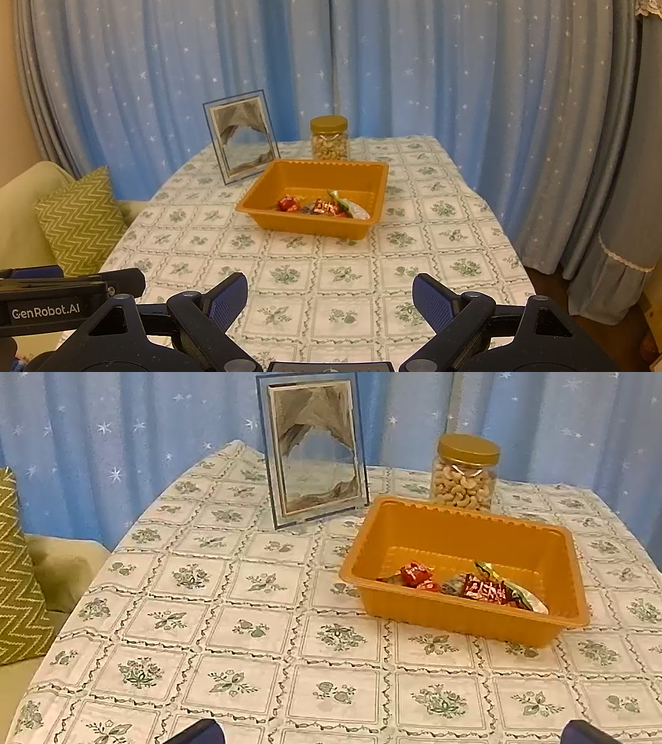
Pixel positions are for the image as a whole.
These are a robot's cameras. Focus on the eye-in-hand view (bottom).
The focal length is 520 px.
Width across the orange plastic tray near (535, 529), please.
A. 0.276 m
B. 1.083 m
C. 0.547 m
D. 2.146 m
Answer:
A
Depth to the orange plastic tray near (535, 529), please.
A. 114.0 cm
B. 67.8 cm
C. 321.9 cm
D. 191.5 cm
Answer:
B
